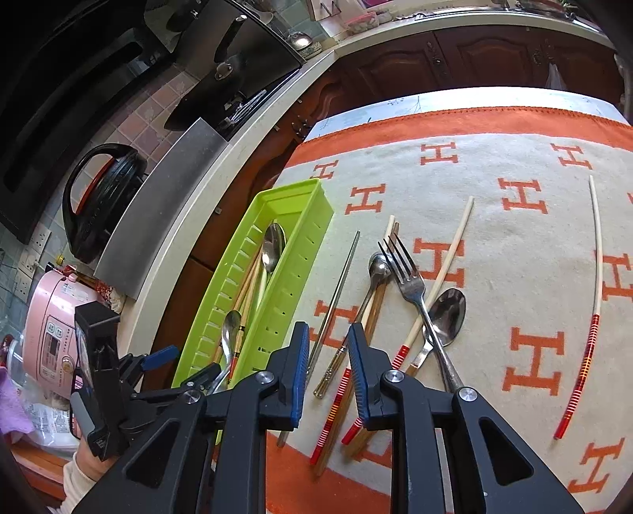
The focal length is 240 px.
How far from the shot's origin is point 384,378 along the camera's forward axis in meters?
0.078

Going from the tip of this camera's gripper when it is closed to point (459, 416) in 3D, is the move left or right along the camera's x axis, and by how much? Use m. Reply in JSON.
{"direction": "right", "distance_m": 0.041}

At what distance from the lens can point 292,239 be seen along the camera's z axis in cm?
23.1

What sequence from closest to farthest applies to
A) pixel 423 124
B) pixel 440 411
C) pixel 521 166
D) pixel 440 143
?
1. pixel 440 411
2. pixel 521 166
3. pixel 440 143
4. pixel 423 124

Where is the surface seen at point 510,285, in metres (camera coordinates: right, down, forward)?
(0.139, 0.011, 0.146)

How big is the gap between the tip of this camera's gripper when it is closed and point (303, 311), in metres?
0.116

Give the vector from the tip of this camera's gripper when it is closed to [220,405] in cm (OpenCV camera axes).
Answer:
(-3.8, 1.0, -6.0)

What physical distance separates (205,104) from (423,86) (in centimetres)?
71.0

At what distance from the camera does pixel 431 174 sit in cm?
23.7

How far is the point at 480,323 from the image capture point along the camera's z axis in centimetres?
14.9

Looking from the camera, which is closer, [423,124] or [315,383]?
[315,383]

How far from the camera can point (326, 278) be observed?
248 millimetres

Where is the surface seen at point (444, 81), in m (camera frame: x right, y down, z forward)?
(0.397, -0.646, 0.560)

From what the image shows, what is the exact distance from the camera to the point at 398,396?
7.1cm

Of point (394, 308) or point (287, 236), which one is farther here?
point (287, 236)

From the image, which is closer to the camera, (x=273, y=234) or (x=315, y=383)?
(x=315, y=383)

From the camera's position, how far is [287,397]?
0.073m

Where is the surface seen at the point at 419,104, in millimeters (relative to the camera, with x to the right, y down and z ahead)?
(158, -287, 324)

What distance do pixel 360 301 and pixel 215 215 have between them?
0.309 metres

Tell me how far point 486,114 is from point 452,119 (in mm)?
55

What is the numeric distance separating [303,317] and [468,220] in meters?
0.184

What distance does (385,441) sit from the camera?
143mm

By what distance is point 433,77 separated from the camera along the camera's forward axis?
568mm

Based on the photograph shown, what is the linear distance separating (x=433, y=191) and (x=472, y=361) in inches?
6.72

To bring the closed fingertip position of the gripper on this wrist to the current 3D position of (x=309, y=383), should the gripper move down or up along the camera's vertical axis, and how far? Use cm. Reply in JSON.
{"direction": "down", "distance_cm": 6.3}

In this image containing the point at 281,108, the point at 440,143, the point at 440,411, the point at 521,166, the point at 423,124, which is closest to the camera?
the point at 440,411

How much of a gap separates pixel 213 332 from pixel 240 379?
11.3 centimetres
